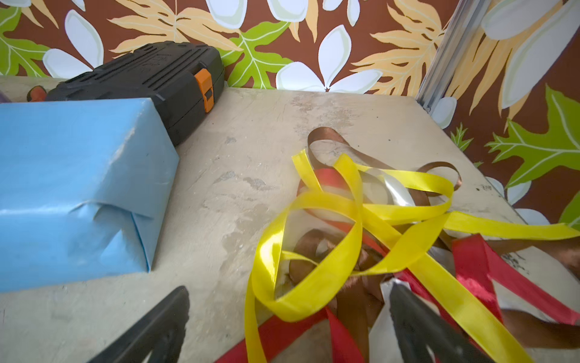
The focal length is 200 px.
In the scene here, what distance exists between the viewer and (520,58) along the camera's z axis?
0.948ft

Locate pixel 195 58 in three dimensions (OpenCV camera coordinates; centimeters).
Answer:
(-14.7, -18.1, 32.3)

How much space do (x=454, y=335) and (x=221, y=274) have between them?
0.150m

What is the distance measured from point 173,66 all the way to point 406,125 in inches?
14.82

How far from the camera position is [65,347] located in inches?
5.18

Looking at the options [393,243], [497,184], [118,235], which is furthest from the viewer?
[497,184]

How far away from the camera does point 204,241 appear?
0.608 feet

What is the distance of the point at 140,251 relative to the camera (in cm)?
15.4

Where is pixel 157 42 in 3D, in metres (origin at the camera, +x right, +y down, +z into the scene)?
(-0.266, -0.261, 0.411)

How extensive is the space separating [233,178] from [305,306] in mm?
158

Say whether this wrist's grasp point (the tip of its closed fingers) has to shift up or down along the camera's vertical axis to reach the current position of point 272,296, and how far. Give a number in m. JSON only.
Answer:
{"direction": "down", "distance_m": 0.022}

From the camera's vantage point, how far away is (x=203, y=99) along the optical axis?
0.312 m

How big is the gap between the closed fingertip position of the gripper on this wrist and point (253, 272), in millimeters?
55

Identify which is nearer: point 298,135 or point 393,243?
point 393,243

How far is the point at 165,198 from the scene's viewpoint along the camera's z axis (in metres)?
0.199

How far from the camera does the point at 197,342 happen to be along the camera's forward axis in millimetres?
135

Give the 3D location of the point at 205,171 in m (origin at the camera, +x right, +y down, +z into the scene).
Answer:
(-0.101, -0.010, 0.247)

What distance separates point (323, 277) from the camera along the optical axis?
0.434 ft

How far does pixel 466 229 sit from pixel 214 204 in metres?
0.253

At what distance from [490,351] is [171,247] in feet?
0.770

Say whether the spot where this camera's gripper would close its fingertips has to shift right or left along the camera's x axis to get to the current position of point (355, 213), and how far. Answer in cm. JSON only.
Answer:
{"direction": "right", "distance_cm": 5.9}

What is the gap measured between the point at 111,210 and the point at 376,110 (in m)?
0.396

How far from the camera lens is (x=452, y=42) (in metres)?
0.386

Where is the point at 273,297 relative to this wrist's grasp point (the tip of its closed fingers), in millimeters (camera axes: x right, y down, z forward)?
(-11, 23, 42)

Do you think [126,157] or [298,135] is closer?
[126,157]

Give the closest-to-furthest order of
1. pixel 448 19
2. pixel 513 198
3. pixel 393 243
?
pixel 393 243
pixel 513 198
pixel 448 19
